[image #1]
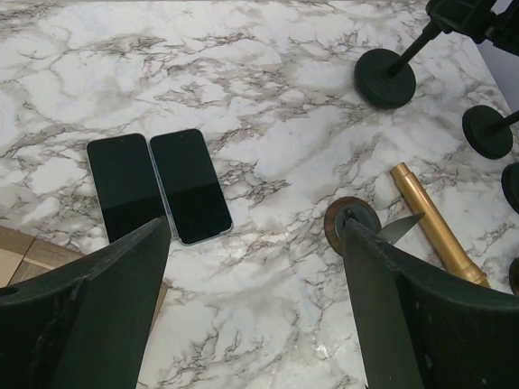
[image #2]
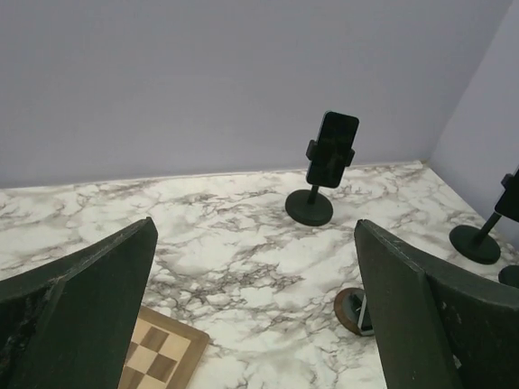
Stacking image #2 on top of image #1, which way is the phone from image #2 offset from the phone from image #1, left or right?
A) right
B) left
A
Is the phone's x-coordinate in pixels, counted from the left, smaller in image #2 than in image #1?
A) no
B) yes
A
